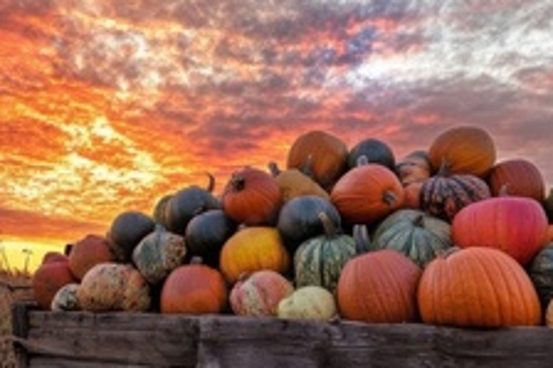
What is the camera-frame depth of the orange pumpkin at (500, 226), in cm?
292.0
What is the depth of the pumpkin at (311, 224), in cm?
340.2
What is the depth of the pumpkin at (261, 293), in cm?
332.2
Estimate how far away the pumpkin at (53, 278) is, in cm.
433.2
